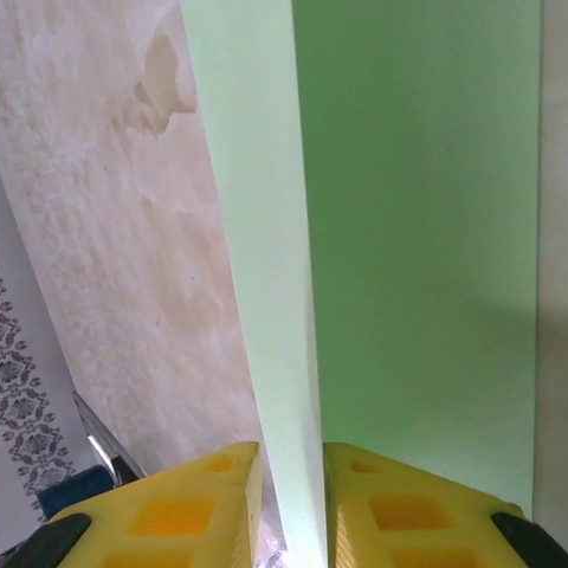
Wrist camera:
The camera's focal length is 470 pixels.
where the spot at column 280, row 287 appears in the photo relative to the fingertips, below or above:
Above
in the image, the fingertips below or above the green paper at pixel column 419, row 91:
Below
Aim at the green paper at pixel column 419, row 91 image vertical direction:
Up
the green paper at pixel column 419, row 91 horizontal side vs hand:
Right
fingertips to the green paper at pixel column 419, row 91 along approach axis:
14 mm
